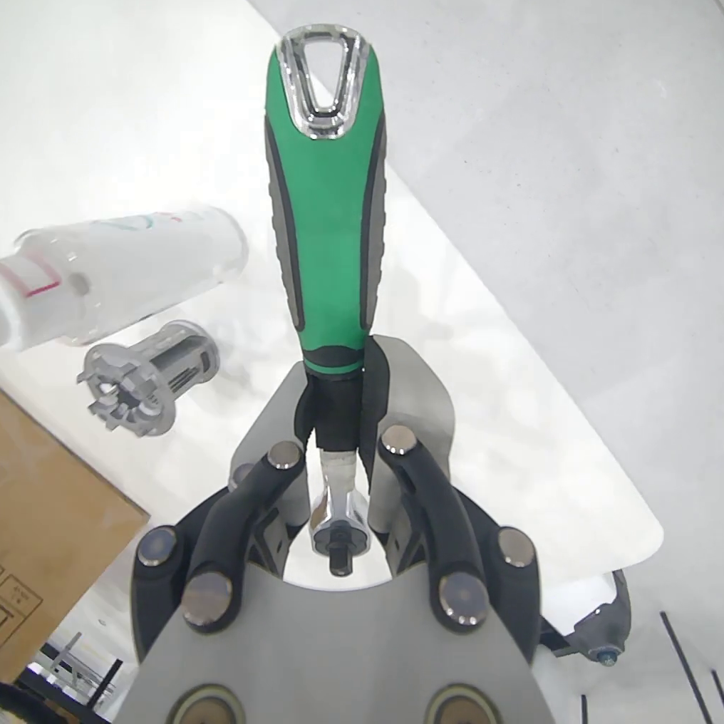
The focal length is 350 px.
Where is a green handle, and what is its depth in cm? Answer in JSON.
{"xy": [326, 155], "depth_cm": 7.4}
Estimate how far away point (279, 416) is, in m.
0.101
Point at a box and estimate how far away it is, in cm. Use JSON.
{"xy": [12, 526], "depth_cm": 26.4}
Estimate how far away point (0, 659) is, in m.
0.214
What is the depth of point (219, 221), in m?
0.164
